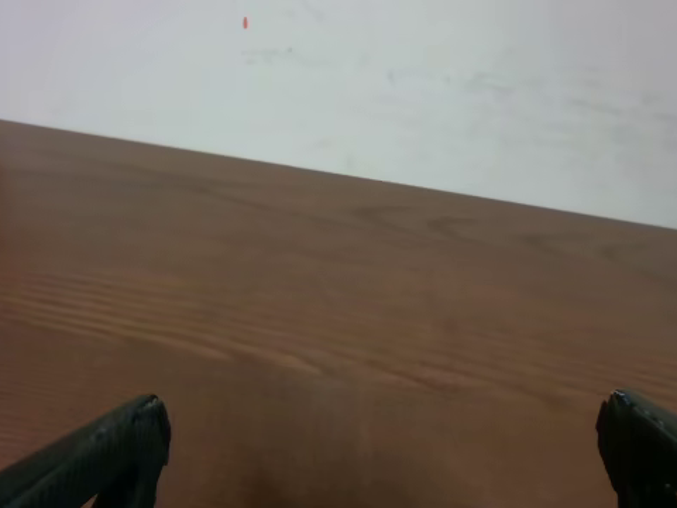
- Hey, which is nearer the camera, the surface at x=436, y=131 or the surface at x=667, y=432?
(1) the surface at x=667, y=432
(2) the surface at x=436, y=131
- 1
- Which of the surface at x=186, y=43 or the surface at x=353, y=322 is the shorter distance from the camera?
(1) the surface at x=186, y=43
(2) the surface at x=353, y=322
- 2
- What's the camera's distance to the surface at x=116, y=216?
(1) 43.9 in
(2) 12.2 in
(3) 18.7 in
(4) 28.7 in
- 3
- Report the depth value at the surface at x=100, y=298.
(1) 14.6 in
(2) 21.0 in
- 1
- From the surface at x=100, y=298, how far is the surface at x=186, y=43?
(1) 26.2 in
(2) 13.5 in
- 2
- does the camera sit more than 7 in from the surface at x=122, y=278
(1) No
(2) Yes
- 2
